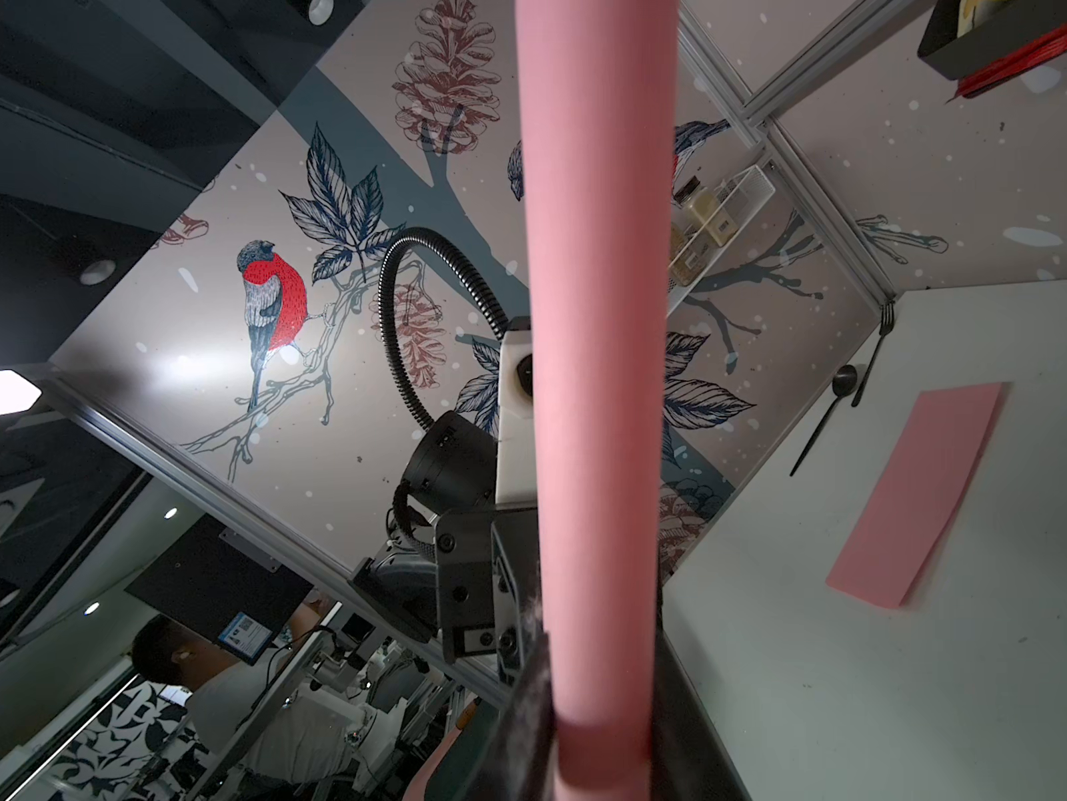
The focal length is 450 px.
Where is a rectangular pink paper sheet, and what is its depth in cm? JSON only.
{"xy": [917, 493], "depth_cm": 54.8}
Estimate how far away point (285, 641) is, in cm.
86.4
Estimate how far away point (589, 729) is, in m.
0.07
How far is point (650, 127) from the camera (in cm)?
5.3
